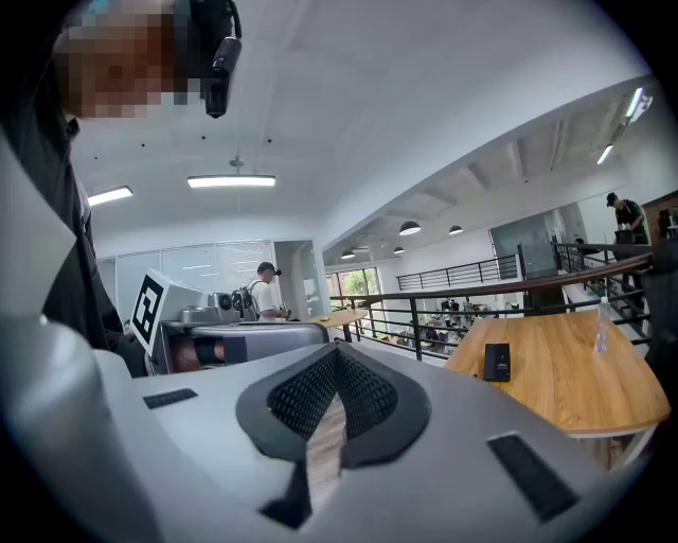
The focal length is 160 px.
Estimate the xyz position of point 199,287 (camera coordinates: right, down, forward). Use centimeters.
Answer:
(-250.8, 38.8, 231.5)

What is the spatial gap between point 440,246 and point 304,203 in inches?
236.75

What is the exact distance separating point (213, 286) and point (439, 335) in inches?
303.66

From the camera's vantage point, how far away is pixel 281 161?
2549 millimetres

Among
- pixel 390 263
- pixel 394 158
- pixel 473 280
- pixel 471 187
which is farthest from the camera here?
pixel 390 263

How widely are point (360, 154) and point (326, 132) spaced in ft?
2.313

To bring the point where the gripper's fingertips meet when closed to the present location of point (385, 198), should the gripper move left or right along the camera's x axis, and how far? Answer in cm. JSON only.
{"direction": "right", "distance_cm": 56.3}

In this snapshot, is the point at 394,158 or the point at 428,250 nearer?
the point at 394,158

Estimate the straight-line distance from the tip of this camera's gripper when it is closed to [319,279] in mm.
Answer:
3252

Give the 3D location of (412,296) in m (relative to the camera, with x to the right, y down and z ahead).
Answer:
(0.847, 0.351, 1.753)

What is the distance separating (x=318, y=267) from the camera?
336.5cm

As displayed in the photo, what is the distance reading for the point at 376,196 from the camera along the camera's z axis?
1969 millimetres

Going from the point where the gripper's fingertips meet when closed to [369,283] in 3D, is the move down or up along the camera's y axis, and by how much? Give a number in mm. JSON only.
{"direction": "down", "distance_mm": 811}

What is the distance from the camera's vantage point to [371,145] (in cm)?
193.2

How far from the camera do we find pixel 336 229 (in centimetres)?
294.0

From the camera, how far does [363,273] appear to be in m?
7.798

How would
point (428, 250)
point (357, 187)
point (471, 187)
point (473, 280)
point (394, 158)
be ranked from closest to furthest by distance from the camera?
point (394, 158) → point (357, 187) → point (471, 187) → point (473, 280) → point (428, 250)

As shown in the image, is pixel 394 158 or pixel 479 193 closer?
pixel 394 158

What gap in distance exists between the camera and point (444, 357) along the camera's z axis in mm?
1439

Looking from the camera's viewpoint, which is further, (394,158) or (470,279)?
(470,279)

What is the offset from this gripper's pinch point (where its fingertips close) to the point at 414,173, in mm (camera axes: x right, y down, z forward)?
(787, -1021, 1338)

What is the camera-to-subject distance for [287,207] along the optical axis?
324.7 centimetres

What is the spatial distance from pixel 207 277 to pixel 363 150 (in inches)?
132.58

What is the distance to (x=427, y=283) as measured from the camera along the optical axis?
688.8 cm

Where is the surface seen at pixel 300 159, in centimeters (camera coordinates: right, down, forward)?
(-73.5, -198.4, 261.5)

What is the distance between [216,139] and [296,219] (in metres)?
2.083

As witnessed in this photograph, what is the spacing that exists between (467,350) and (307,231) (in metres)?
3.260
